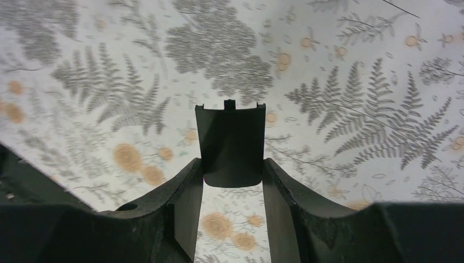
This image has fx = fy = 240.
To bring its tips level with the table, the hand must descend 11 cm.
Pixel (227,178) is 12 cm above the table.
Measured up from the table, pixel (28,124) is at 0 cm.
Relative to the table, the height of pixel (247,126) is 12 cm.
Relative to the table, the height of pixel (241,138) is 12 cm.
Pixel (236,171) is 12 cm above the table.
